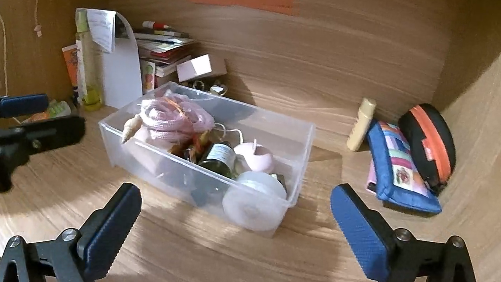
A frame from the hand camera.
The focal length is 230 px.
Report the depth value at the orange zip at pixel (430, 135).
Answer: 9.2 inches
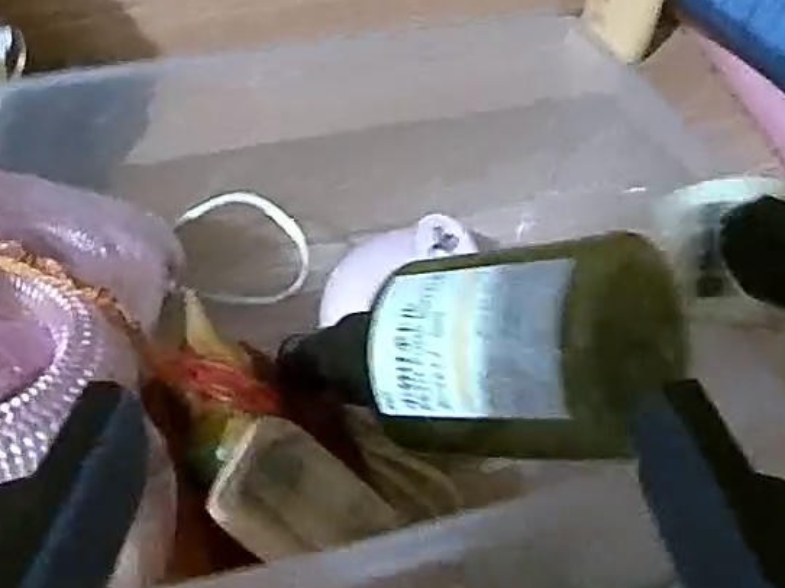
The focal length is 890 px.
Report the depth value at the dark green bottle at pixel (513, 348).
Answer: 5.8 inches
